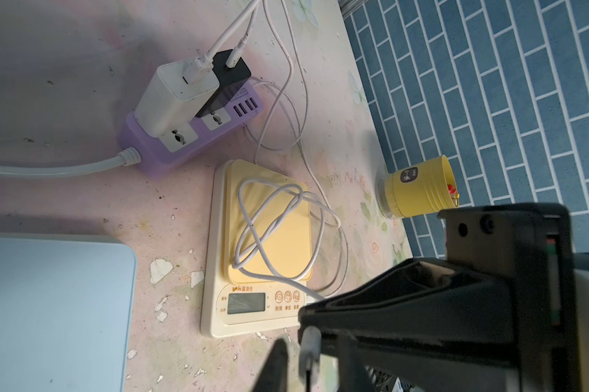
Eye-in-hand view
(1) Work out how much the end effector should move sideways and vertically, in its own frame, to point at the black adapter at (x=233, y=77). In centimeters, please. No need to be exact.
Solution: The alignment correction needed for the black adapter at (x=233, y=77) in the gripper's frame is 7 centimeters left and 7 centimeters up.
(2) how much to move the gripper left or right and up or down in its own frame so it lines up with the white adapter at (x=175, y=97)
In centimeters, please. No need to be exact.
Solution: In the gripper's own frame, pointing the fingers straight at the white adapter at (x=175, y=97) calls for a shift of 10 centimeters left and 7 centimeters up.
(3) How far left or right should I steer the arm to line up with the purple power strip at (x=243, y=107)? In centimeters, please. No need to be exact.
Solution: Roughly 8 centimeters left for the purple power strip at (x=243, y=107).
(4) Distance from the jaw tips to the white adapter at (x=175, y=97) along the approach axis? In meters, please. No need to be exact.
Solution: 0.13 meters or so.
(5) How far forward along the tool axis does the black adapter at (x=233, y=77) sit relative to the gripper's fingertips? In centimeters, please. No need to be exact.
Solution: I'd say 19 centimeters.
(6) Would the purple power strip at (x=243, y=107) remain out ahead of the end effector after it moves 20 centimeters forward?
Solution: Yes.
